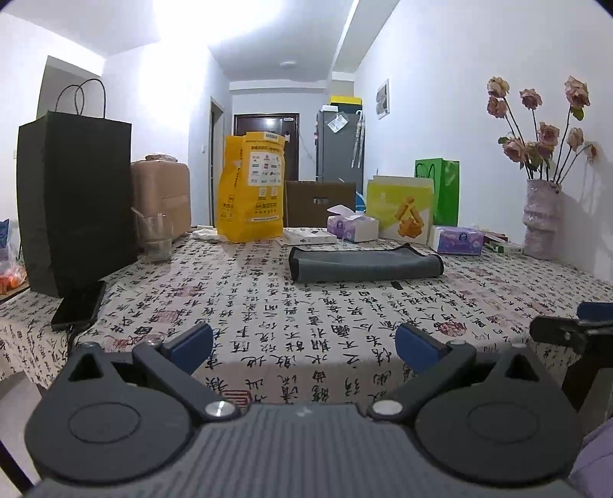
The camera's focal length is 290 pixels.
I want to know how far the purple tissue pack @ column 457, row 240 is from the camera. 0.663m.
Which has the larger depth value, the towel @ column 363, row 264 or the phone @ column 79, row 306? The towel.
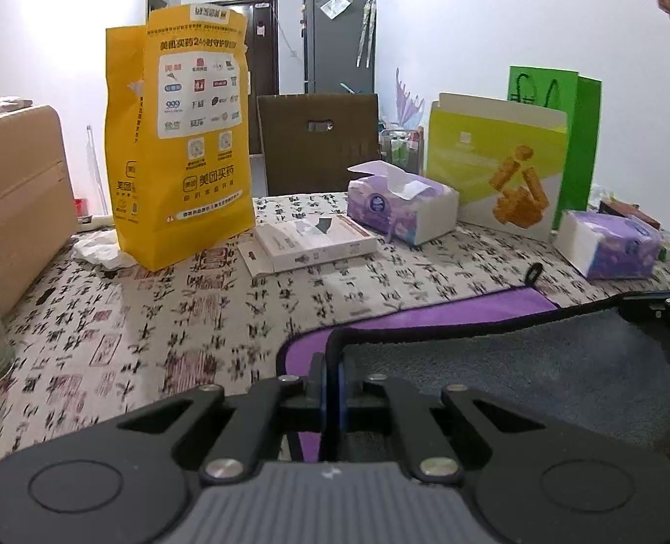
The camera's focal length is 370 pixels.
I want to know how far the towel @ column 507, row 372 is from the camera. 0.244m.
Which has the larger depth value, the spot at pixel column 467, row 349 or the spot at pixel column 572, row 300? The spot at pixel column 572, row 300.
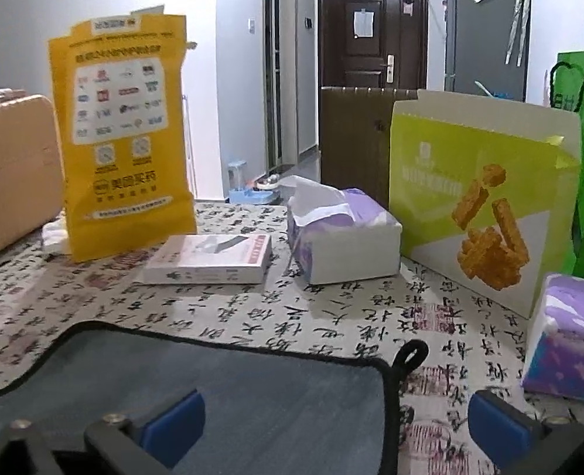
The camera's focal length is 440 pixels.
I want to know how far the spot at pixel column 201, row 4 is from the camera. 2.515m.
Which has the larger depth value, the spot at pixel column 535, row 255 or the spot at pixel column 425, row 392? The spot at pixel column 535, row 255.
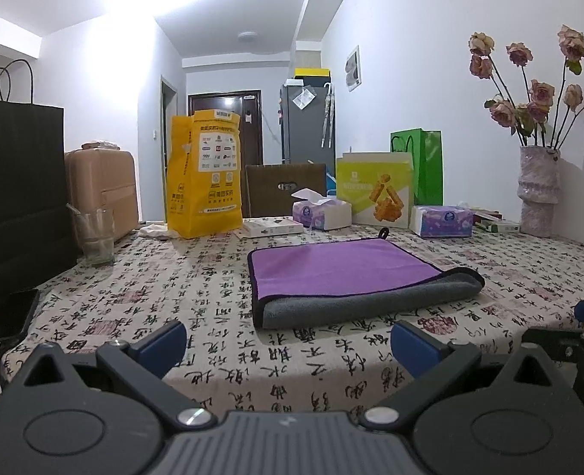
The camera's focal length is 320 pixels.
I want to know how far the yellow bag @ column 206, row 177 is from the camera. 0.718m.
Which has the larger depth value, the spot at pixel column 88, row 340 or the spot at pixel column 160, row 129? The spot at pixel column 160, row 129.
